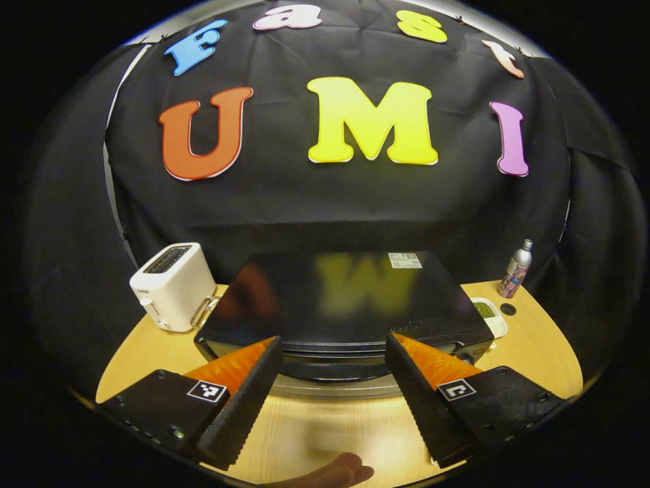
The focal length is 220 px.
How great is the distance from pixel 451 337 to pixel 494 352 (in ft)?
0.887

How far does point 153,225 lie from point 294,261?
0.572m

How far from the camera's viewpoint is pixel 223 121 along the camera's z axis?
418mm

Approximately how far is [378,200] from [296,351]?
1.384 ft

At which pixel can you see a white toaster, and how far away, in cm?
(170, 286), 32.0 cm

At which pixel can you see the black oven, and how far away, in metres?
[344, 306], 0.209 metres

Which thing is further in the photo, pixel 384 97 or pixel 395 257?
pixel 384 97

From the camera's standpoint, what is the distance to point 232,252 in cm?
55.3

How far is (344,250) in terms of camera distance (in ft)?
1.760

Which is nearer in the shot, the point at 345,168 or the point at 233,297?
the point at 233,297

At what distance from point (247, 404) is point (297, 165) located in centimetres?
48.8

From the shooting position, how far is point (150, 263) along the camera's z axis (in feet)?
1.165

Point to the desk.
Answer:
(128, 349)

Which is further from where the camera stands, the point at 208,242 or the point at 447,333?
the point at 208,242

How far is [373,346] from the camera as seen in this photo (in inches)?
6.28

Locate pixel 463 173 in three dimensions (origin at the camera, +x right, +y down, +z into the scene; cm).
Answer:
(35.1, -20.7, 44.6)

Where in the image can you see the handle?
[333,370]

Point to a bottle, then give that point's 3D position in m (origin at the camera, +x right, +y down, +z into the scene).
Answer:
(516,269), at (0.448, 0.065, 0.359)

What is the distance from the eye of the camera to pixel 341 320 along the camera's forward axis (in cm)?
19.0

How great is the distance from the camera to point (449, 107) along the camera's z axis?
15.08 inches

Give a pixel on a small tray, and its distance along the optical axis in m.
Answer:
[491, 315], 0.336 m

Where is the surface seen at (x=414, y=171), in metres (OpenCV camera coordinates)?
(0.211, -0.198, 0.457)

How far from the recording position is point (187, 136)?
0.425 m
